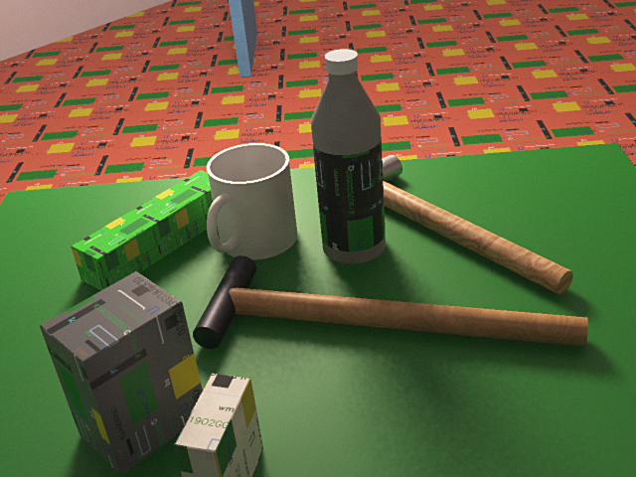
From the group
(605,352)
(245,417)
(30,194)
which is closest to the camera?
(245,417)

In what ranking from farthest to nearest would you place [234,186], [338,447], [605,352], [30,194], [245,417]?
[30,194] > [234,186] > [605,352] > [338,447] > [245,417]

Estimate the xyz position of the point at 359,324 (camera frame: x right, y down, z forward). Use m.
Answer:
(0.038, 0.078, 0.709)

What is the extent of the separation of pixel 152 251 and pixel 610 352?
46.1 centimetres

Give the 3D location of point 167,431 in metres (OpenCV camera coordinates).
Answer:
(-0.119, 0.153, 0.617)

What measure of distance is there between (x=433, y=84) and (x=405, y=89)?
10.5cm

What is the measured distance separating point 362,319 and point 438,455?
15.6 cm

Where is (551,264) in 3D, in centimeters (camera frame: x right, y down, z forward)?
(21.9, 2.5, 73.1)

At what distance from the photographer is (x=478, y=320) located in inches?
26.70

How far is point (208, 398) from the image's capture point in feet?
1.806

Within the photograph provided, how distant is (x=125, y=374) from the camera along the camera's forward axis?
1.848 ft

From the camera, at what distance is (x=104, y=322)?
565 millimetres

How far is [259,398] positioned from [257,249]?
0.667 ft

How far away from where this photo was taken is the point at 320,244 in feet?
2.737

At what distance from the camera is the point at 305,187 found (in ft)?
3.080

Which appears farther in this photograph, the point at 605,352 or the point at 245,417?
the point at 605,352

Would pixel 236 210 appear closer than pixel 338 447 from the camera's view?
No

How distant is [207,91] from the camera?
9.519 ft

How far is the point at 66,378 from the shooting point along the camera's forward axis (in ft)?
1.909

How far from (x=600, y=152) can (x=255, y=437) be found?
592 mm

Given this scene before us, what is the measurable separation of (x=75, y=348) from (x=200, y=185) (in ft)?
1.178

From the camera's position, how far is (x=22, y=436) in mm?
639

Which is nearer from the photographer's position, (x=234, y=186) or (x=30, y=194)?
(x=234, y=186)
